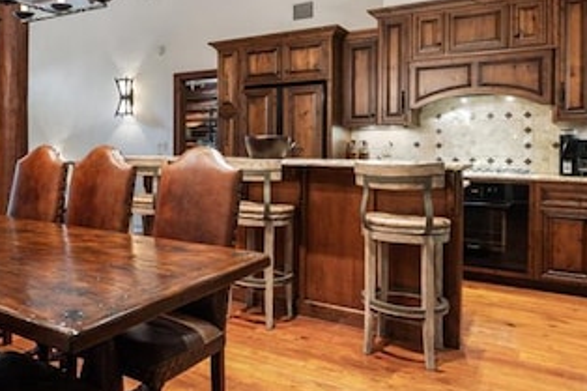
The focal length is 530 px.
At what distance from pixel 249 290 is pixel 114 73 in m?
4.61

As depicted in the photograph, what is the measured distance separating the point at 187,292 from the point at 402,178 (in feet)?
5.39

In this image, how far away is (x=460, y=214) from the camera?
3.20 meters

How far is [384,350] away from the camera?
313 cm

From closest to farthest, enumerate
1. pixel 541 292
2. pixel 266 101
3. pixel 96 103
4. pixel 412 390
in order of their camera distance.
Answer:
pixel 412 390 < pixel 541 292 < pixel 266 101 < pixel 96 103

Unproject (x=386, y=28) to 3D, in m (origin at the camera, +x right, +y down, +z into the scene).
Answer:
(0.80, -1.54, 5.09)

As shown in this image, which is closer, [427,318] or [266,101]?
[427,318]

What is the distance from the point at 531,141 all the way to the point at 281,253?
8.70 feet

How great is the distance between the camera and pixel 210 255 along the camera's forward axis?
1866 millimetres

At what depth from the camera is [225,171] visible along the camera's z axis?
2.22 m

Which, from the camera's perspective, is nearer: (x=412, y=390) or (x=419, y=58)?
(x=412, y=390)

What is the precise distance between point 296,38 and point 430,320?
11.0ft

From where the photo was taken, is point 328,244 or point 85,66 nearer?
point 328,244

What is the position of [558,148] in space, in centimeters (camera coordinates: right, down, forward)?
(210, -42, 499)

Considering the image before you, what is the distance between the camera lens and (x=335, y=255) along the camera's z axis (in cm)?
347

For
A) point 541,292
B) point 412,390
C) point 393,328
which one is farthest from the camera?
point 541,292

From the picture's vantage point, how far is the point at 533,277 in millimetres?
4587

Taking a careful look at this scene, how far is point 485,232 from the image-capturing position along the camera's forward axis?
4.74 m

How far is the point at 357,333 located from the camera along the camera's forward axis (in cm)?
335

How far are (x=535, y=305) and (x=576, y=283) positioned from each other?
1.54ft

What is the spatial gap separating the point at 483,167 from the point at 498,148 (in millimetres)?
204

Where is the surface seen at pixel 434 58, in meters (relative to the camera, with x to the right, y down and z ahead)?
(1.17, -1.20, 4.92)

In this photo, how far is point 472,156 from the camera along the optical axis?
208 inches
